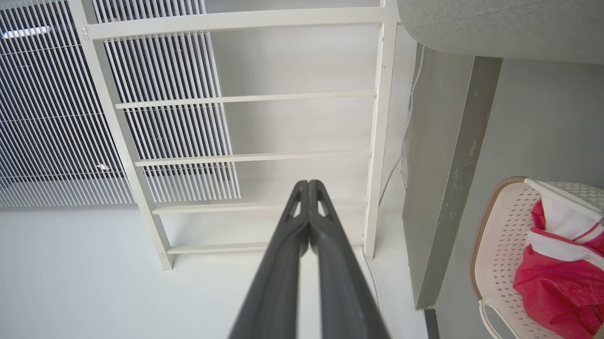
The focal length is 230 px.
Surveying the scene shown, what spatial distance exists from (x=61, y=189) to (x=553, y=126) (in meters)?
1.751

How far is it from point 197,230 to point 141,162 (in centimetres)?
37.5

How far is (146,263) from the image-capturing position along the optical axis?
3.143 feet

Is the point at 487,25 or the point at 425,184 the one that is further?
the point at 425,184

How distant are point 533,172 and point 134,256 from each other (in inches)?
53.95

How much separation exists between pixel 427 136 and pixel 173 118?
2.806 feet

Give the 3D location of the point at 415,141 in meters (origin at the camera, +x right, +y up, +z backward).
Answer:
(0.427, 0.101, -0.881)

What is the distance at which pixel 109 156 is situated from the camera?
958mm

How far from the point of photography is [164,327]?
864mm

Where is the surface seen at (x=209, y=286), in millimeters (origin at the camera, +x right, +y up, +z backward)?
(-383, -488, -922)

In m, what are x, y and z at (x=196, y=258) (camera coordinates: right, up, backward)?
(-0.456, -0.387, -0.966)

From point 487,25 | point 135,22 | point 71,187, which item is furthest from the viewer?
point 71,187

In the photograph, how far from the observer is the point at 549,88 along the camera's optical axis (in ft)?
1.399

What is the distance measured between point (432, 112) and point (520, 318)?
1.865ft

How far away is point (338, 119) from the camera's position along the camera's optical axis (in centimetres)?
99.7

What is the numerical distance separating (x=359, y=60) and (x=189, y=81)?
2.051 feet

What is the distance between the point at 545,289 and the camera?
1.214 feet

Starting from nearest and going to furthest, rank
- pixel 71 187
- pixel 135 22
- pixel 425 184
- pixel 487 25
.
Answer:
pixel 487 25
pixel 135 22
pixel 425 184
pixel 71 187

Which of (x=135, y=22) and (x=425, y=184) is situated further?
(x=425, y=184)

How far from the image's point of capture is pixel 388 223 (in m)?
1.017

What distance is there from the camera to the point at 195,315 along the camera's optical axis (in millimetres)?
883

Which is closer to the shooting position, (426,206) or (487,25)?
(487,25)

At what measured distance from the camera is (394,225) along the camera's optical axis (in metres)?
1.015
